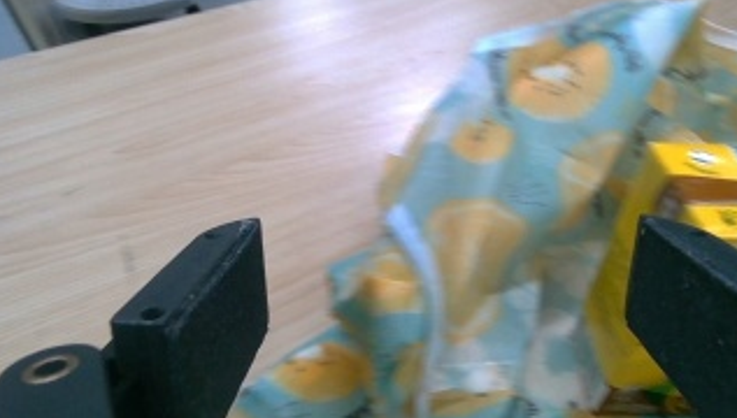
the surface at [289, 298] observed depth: 0.247m
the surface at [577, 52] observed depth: 0.205m
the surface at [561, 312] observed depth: 0.214m
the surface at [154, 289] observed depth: 0.074m
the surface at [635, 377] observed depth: 0.175m
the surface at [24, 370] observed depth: 0.063m
